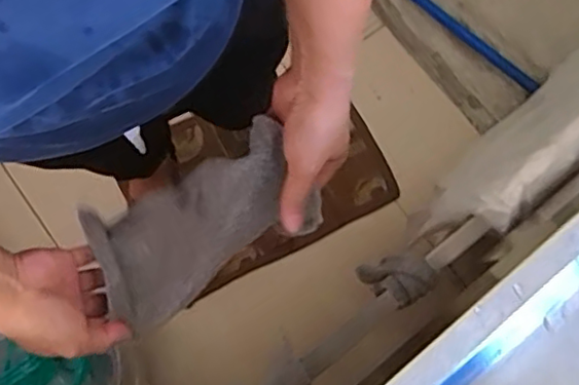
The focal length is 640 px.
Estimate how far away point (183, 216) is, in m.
0.54
